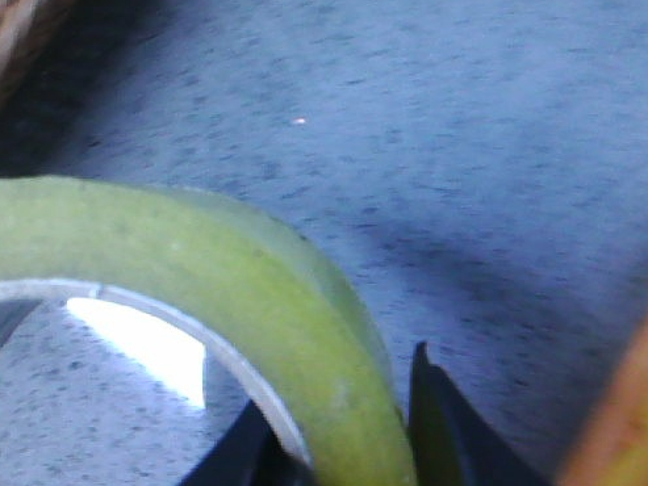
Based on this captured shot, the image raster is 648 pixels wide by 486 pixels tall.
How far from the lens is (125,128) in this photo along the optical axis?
270mm

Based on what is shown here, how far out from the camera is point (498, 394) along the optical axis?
0.240 meters

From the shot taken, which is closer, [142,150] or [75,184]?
[75,184]

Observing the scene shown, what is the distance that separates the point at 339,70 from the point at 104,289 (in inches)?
7.51

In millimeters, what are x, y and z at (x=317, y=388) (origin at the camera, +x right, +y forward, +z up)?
(-1, 95, -21)

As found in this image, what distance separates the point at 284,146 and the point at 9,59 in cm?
10.0

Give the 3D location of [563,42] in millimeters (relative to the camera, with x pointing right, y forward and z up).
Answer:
(95, 257, 80)

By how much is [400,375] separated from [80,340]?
12.7 centimetres

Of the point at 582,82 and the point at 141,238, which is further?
the point at 582,82

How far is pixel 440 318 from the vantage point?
247 mm

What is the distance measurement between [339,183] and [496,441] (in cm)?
18.0

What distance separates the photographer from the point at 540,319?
242 millimetres

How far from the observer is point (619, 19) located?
0.256 meters

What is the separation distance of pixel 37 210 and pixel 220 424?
0.174m

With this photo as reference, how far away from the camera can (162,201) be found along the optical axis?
0.310 ft

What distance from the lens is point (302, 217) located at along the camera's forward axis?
0.258m

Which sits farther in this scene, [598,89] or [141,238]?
[598,89]

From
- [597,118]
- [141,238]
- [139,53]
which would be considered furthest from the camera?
[139,53]

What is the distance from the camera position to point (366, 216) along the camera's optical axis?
0.839 ft

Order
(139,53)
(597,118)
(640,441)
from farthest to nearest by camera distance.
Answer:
1. (139,53)
2. (597,118)
3. (640,441)

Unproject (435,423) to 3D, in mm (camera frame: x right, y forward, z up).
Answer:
(16, 94, -26)

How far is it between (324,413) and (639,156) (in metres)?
0.202

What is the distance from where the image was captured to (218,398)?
0.827 ft
